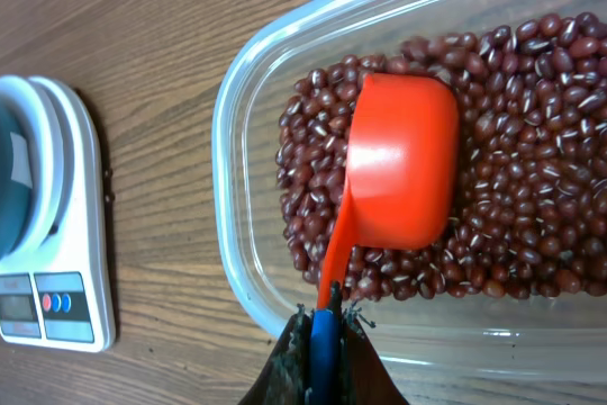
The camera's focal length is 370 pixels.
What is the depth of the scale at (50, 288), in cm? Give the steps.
Real span ~ 21.5 cm
Edge pixels: (32, 77), (55, 348)
Span in pixels = sqrt((55 - 32)**2 + (348 - 77)**2) = 272 px
Distance from the camera = focal length * real span / span in pixels = 370 * 21.5 / 272 = 29.2 cm
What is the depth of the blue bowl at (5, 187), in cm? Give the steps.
Real span ~ 10.5 cm
Edge pixels: (5, 107), (5, 255)
Span in pixels = 255 - 107 = 148 px
Distance from the camera = focal length * real span / span in pixels = 370 * 10.5 / 148 = 26.2 cm
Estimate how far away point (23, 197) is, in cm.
25.2
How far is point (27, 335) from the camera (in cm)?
31.0
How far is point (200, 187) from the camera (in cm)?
24.2
